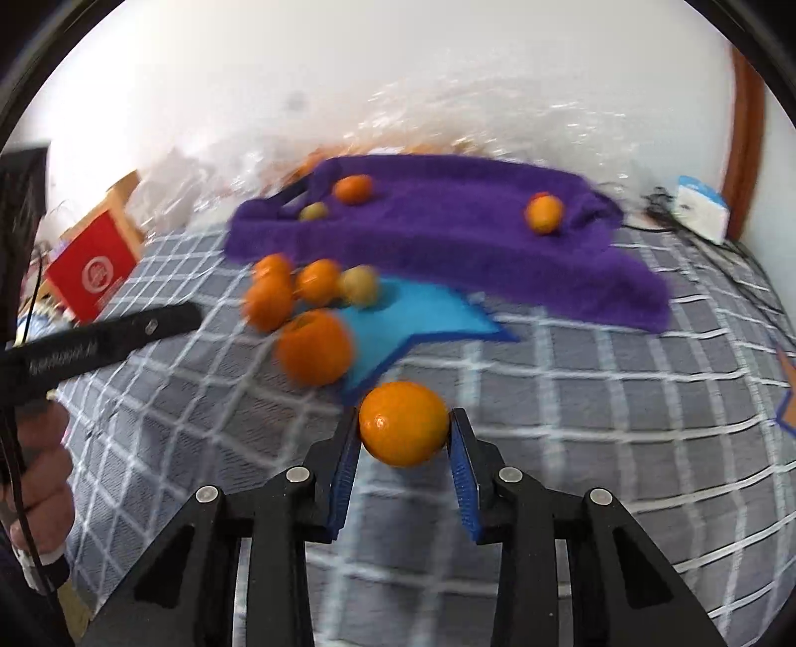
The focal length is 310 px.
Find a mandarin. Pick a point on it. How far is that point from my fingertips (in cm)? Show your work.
Where the fingertips would meet: at (406, 423), depth ≈ 12.9 cm
Mandarin: at (403, 423), depth ≈ 9.9 cm
Ahead = object depth - fingertip depth = 9.9 - 12.9 = -3.0 cm
Right of the fingertips ≈ -0.1 cm
Down from the fingertips ≈ -0.9 cm
Total distance = √(ahead² + right² + down²) = √((-3.0)² + (-0.1)² + (-0.9)²) = 3.1 cm
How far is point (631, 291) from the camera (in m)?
0.156
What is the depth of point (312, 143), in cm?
39.8
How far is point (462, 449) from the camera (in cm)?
8.9
